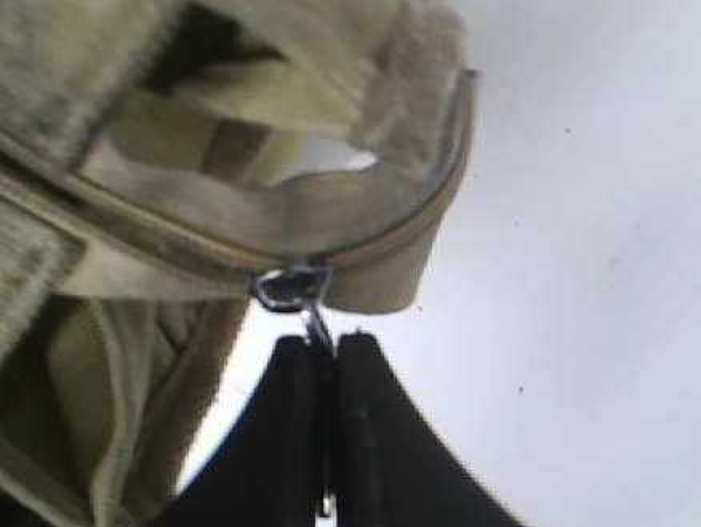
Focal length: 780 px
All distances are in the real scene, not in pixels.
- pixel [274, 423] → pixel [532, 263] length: 22.9 centimeters
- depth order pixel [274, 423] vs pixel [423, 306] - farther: Pixel [423, 306]
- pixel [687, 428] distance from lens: 31.4 centimeters
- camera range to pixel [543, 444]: 31.9 centimeters
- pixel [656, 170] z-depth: 29.8 centimeters
